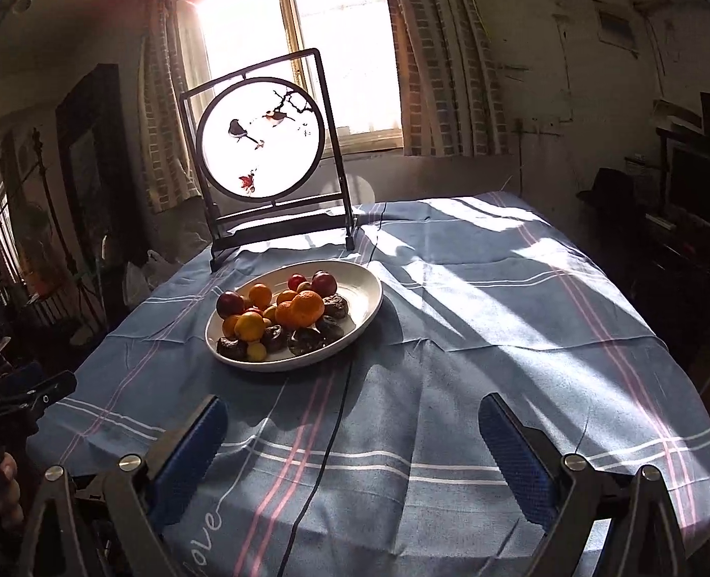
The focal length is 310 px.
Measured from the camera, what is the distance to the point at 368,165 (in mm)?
1314

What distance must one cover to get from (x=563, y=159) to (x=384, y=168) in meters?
0.842

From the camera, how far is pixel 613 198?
2.919 feet

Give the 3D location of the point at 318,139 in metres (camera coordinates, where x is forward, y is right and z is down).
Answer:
(0.651, -0.081, -0.340)

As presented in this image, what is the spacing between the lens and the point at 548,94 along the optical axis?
39.00 inches

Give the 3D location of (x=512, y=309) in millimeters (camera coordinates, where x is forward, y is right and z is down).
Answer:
(382, 211, 25)

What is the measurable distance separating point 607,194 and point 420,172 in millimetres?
822

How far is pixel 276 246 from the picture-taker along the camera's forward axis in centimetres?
76.1

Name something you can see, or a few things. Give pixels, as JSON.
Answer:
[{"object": "black cable", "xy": [327, 451]}]

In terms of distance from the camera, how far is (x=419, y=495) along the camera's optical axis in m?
0.192

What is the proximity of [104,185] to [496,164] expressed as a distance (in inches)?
79.60

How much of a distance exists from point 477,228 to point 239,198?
1.816 feet

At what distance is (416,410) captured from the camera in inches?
10.78

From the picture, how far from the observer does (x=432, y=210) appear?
816mm

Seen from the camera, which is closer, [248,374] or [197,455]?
[197,455]

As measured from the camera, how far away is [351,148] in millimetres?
1295

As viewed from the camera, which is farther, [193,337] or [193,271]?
[193,271]

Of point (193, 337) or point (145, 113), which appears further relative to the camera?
point (145, 113)
